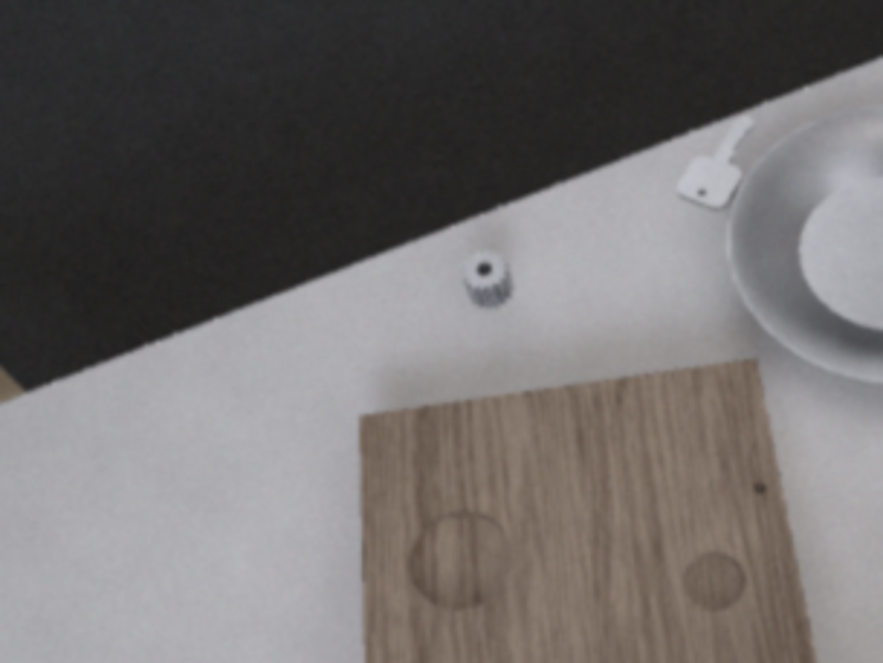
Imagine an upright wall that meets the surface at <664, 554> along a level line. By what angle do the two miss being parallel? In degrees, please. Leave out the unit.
90
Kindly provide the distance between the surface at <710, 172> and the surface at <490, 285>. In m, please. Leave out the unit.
0.117
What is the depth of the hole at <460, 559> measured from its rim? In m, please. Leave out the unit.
0.006
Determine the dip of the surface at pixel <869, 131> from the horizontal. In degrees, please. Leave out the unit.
18
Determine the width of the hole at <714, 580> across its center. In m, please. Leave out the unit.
0.023
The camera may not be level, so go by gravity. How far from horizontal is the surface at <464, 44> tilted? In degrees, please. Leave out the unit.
90
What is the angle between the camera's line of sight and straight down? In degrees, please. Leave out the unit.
32
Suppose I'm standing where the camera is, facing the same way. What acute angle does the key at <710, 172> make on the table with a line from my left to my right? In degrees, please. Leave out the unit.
58
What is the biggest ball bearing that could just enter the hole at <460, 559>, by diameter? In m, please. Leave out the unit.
0.040
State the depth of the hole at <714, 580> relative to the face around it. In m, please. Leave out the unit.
0.006
